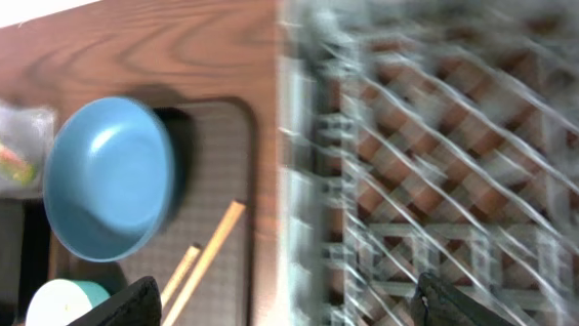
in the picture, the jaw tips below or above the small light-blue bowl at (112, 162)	Below
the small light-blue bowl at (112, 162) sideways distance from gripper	Left: 23 cm
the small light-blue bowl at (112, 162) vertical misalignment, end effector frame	Down: 9 cm
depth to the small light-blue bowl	46 cm
